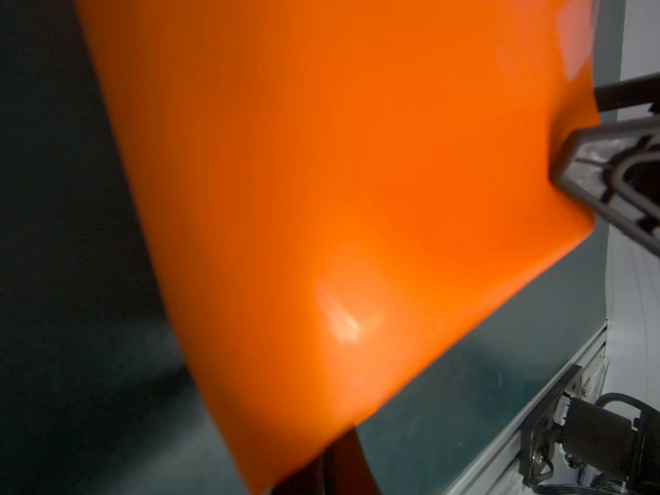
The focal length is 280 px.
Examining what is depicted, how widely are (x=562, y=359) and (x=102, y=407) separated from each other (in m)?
0.50

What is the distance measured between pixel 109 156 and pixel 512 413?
0.38 meters

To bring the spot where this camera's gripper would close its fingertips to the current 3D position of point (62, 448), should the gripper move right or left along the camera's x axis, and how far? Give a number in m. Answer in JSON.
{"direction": "left", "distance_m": 0.072}

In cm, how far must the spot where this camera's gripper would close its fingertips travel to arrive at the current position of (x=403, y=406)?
10.3

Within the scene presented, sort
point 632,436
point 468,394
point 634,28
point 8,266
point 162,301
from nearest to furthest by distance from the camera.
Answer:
point 8,266 → point 162,301 → point 468,394 → point 632,436 → point 634,28

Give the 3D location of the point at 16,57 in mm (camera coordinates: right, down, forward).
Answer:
(-76, -43, 63)

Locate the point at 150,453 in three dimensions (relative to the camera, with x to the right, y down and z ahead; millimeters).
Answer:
(-59, 63, 91)

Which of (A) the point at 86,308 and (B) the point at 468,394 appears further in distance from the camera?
(B) the point at 468,394

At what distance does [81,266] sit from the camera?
7.5cm

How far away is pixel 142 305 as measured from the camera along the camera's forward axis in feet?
0.28

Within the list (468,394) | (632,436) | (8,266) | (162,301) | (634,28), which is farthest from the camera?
(634,28)

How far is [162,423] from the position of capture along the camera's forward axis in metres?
0.09

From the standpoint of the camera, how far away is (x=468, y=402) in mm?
229

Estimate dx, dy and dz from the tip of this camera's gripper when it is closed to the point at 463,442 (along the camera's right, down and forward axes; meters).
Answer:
(0.111, 0.099, 0.135)

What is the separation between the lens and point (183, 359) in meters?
0.09

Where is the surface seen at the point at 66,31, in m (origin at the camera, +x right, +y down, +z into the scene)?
(-0.069, -0.052, 0.068)

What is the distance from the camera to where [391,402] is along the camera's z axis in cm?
16.7

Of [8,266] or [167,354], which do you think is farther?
[167,354]

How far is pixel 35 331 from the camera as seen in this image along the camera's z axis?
0.07m

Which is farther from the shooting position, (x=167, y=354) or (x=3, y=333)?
(x=167, y=354)

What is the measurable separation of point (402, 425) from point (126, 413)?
0.15 metres

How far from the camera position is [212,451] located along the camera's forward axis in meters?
0.10

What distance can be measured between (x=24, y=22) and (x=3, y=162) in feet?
0.11

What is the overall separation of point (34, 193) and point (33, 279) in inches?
0.83

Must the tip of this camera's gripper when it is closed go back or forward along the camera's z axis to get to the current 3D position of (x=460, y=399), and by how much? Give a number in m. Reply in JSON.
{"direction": "forward", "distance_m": 0.124}

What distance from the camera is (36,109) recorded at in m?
0.07

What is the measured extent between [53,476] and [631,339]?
782 mm
